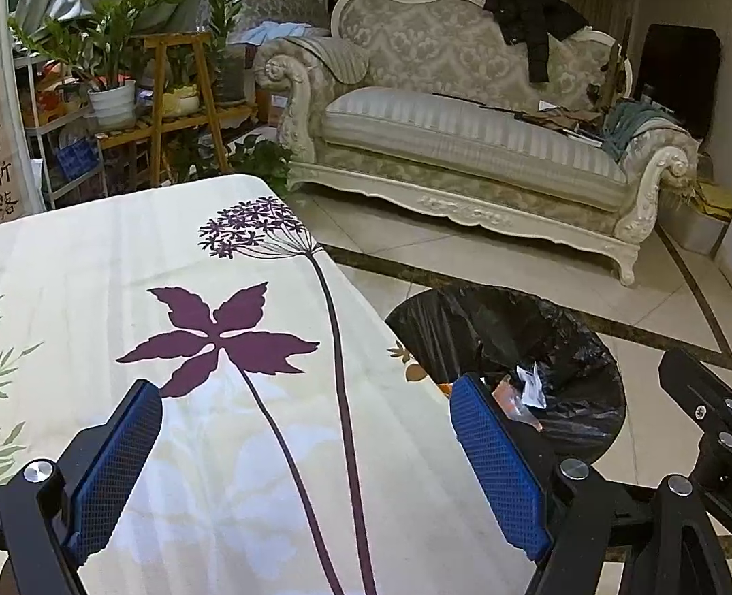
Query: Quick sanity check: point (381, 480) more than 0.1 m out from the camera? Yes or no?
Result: yes
